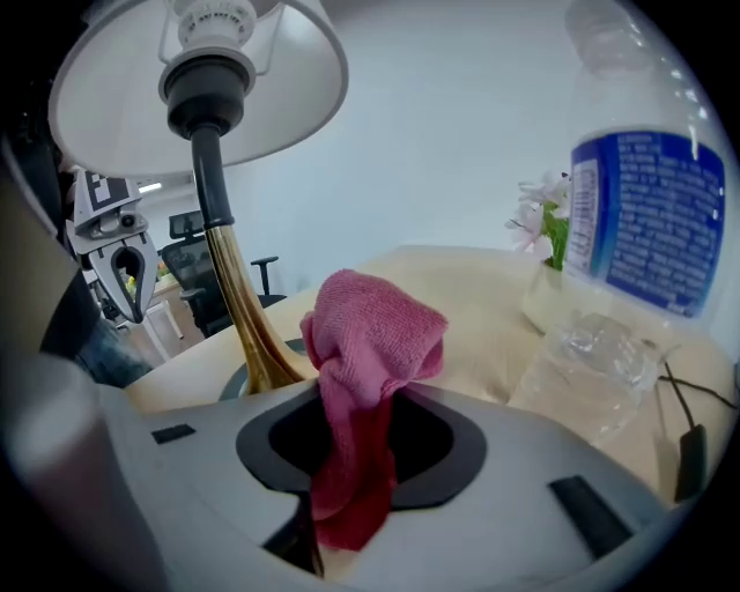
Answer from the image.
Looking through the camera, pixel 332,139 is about 0.75 metres away.
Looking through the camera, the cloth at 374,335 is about 0.08 metres away.
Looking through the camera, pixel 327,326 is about 0.08 metres away.
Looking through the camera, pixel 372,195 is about 0.76 metres away.
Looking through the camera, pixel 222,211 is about 0.07 metres away.
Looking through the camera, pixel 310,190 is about 0.96 metres away.
